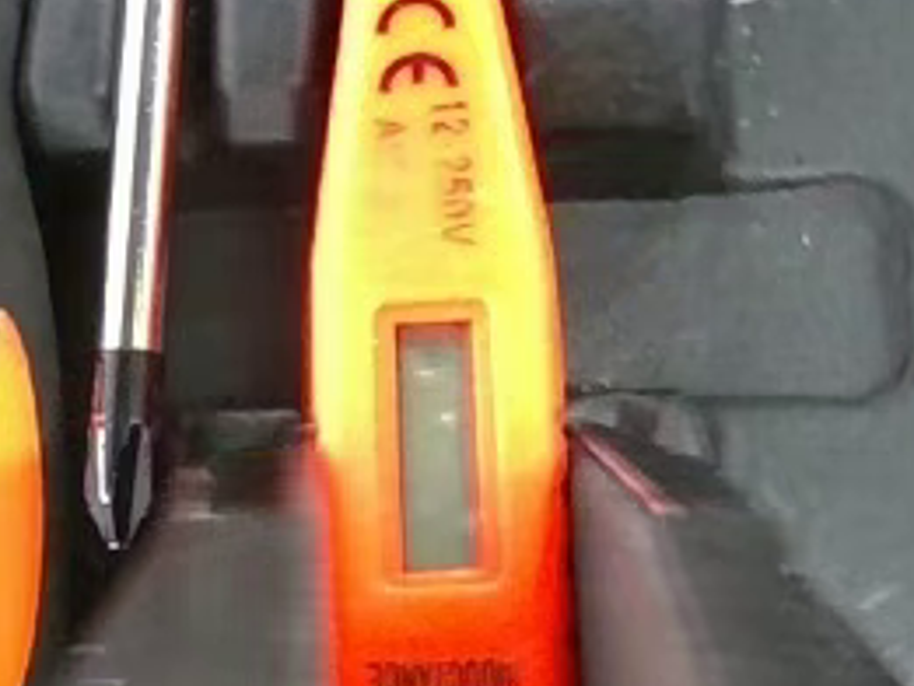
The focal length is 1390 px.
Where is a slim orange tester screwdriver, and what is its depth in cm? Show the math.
Position in the image: (418, 183)
Edges: (313, 437), (565, 437)
Size in the image = 565 - 313 = 252 px
Physical size ≈ 1.6 cm
Depth = focal length × physical size / size in the image = 1390 × 1.6 / 252 = 8.8 cm
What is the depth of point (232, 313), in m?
0.119
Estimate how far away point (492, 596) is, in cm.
8.7
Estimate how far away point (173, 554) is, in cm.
7.8
